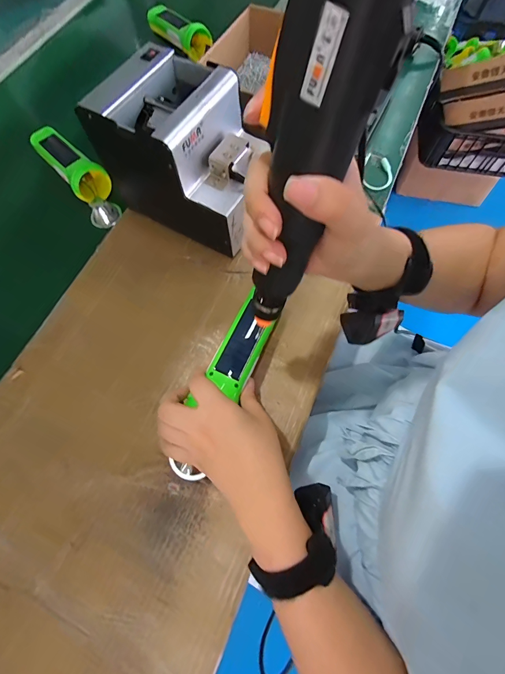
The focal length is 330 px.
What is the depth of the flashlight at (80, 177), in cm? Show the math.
Edge pixels: (43, 126), (117, 222)
True size ≈ 17.7 cm
Size in the image = √((117 − 43)² + (222 − 126)²) = 121 px
Depth = focal length × true size / size in the image = 330 × 17.7 / 121 = 48.3 cm
